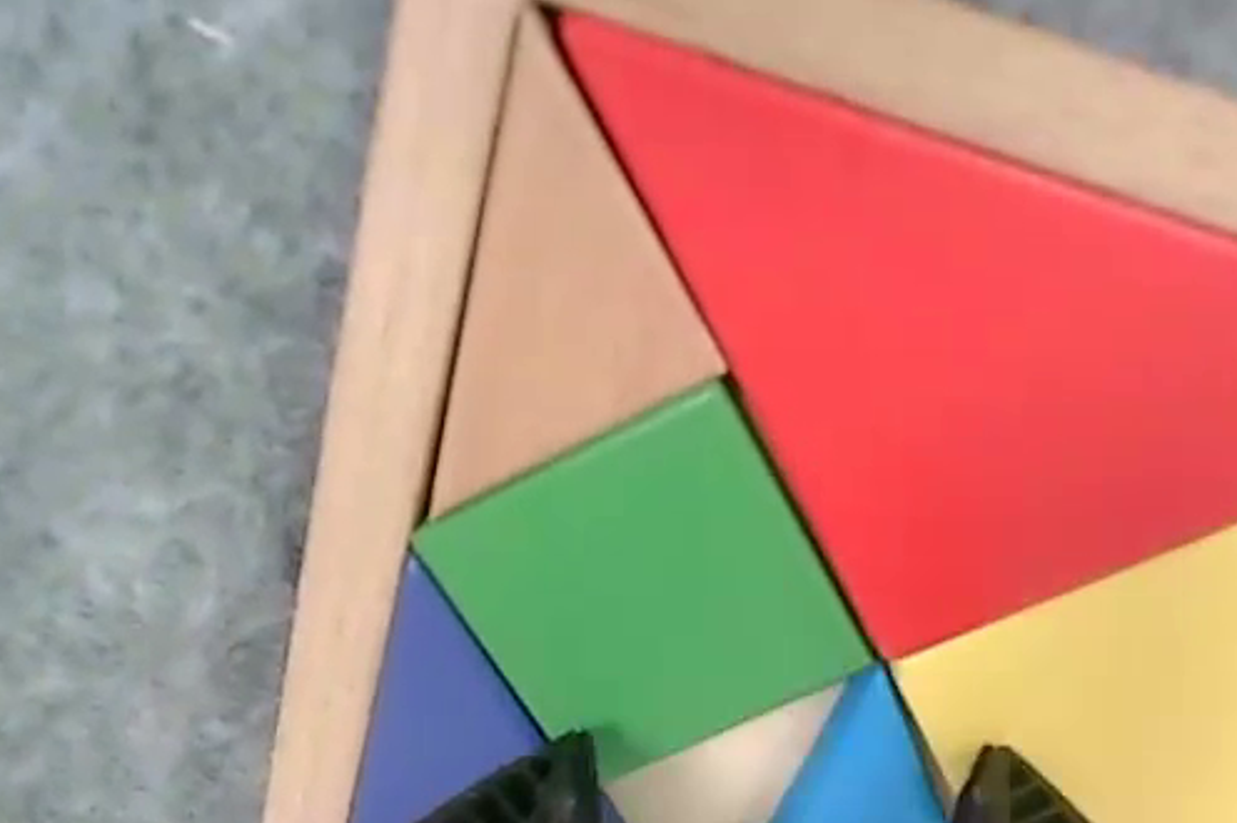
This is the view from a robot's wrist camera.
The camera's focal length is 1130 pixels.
[request] What's the range from the camera to the yellow triangle @ [1163, 672], in m? A rough figure will do. Reply in plain English.
[reply] That's 0.13 metres.
[request] Not the length, the width: how wide is the green square @ [639, 584], in m? A rough figure will do. Reply in plain English.
[reply] The green square @ [639, 584]: about 0.04 metres.
[request] depth from camera for the square wooden tray @ [365, 495]
I need it in m. A rough figure will do. Reply in plain English.
[reply] Roughly 0.12 metres.
